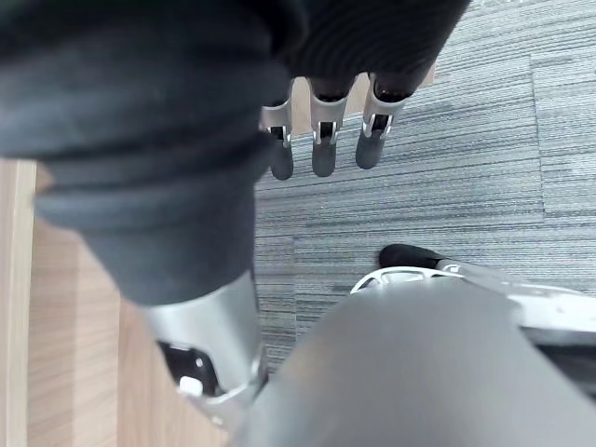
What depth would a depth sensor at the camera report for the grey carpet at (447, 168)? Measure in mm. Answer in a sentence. Along the camera's viewing axis, the grey carpet at (447, 168) is 546 mm out.
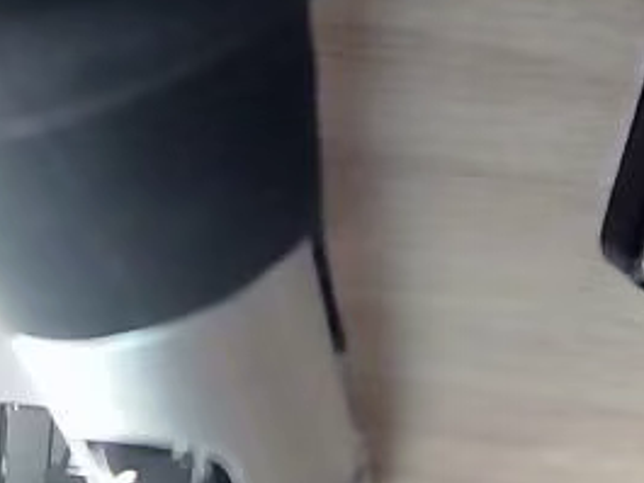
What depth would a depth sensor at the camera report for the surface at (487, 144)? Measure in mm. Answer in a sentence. Along the camera's viewing axis, the surface at (487, 144) is 73 mm out.
